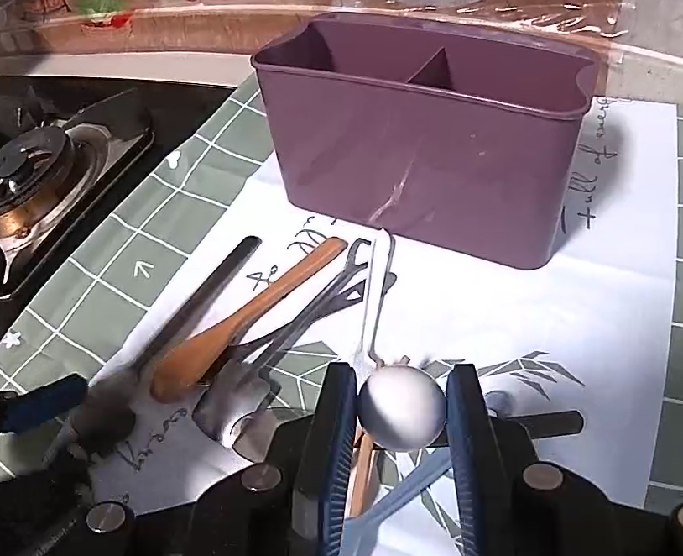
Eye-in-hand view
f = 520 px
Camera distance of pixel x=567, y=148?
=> Approximately 8.8 inches.
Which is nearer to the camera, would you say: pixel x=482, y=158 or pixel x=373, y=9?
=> It looks like pixel x=482, y=158 is nearer.
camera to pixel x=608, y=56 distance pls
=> Roughly 13.8 inches from the viewpoint.
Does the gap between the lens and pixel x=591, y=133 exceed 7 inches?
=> Yes.
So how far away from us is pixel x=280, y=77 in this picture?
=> About 10.7 inches from the camera.
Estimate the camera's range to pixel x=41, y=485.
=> Roughly 7.0 inches from the viewpoint.
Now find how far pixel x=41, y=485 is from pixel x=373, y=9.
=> Roughly 17.6 inches in a straight line.
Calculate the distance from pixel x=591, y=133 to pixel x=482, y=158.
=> Close to 7.0 inches.
